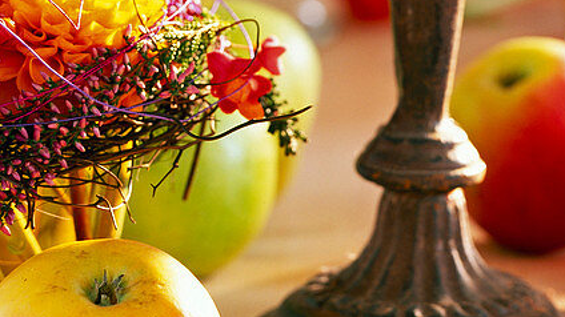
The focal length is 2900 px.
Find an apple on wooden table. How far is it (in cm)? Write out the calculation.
Pixel: (232, 163)
Opposite edges: (179, 256), (296, 21)
Apparent span = √((296 − 179)² + (256 − 21)²) = 263 px
Physical span ≈ 8.0 cm
Depth = focal length × physical span ÷ apparent span = 2900 × 8.0 ÷ 263 = 88.2 cm
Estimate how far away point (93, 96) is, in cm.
77.0
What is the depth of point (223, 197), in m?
0.879
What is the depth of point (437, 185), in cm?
83.0
